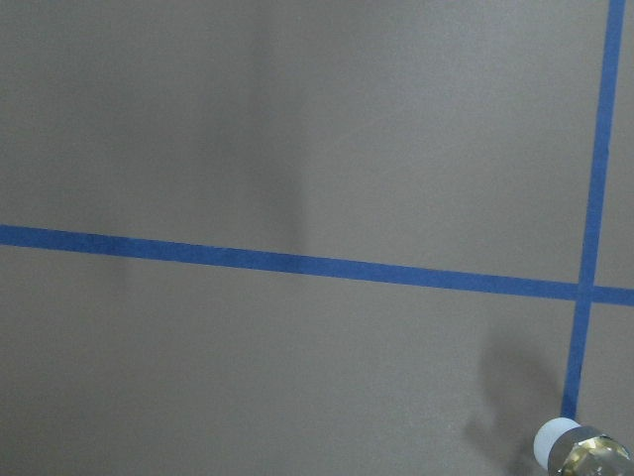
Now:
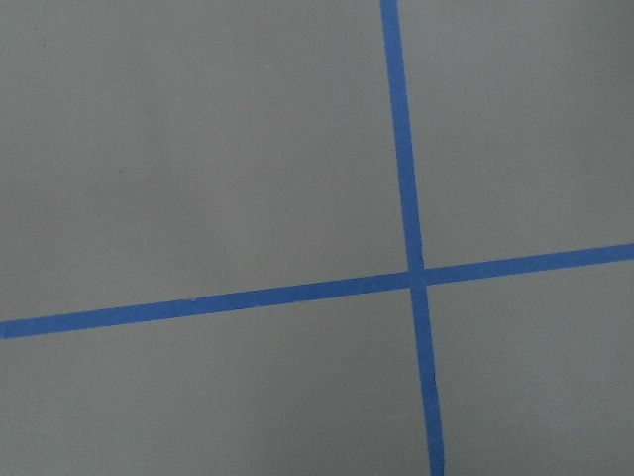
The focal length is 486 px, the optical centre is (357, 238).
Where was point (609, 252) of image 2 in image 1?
[104, 240]
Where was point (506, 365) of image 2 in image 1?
out of view
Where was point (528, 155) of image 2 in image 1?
[24, 101]
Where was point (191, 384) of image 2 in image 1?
out of view
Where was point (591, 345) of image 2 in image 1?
[59, 346]
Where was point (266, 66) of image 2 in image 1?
out of view
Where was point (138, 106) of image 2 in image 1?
out of view
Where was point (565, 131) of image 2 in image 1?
[77, 83]
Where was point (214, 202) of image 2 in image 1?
out of view
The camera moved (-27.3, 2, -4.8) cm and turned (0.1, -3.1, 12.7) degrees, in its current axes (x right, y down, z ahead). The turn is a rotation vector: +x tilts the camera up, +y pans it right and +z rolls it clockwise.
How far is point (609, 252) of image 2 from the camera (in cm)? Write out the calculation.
Match in image 1: (104, 240)
Lens distortion: small
With the camera's turn undone = (104, 240) rotated by (-0.1, 3.1, -12.7) degrees = (143, 292)
Disparity in x = 143 − 609 = -466 px
Pixels from centre = 143 − 357 = -214 px
Depth = (focal length × move right − pixels from centre × move ahead) / disparity = (486 × (-27.3) − (-214) × (-4.8)) / (-466) = (-13267.8 − 1027.2) / (-466) = -14295 / (-466) = 30.7 cm
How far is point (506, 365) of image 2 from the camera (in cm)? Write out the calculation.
Match in image 1: out of view, so can't triangulate
Estimated depth ≈ 30.4 cm
